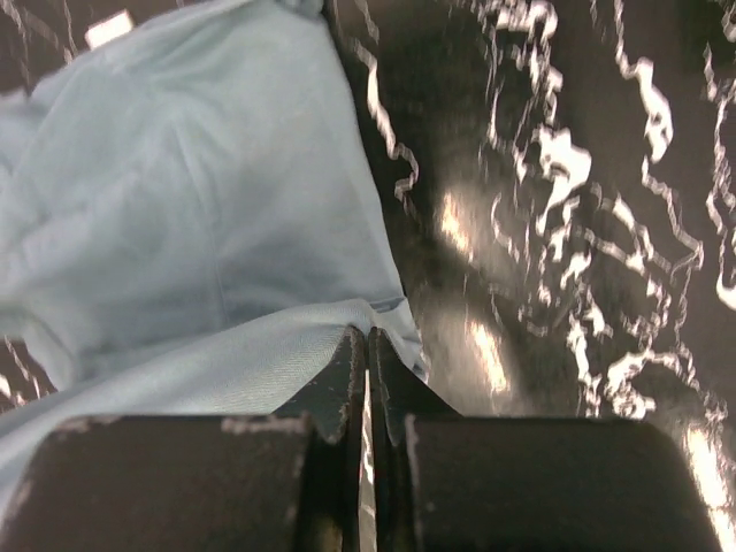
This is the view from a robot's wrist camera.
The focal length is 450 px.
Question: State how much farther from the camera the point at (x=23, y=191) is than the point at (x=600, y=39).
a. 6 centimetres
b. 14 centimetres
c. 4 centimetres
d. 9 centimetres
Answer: c

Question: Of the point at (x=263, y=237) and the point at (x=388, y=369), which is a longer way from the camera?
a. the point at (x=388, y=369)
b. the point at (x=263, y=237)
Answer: b

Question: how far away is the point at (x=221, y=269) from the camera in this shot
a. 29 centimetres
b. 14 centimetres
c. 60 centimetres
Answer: a

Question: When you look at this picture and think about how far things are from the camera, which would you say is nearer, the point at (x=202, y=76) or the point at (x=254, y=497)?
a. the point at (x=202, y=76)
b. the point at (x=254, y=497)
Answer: b

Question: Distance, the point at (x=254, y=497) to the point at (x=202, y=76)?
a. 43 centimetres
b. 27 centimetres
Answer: b

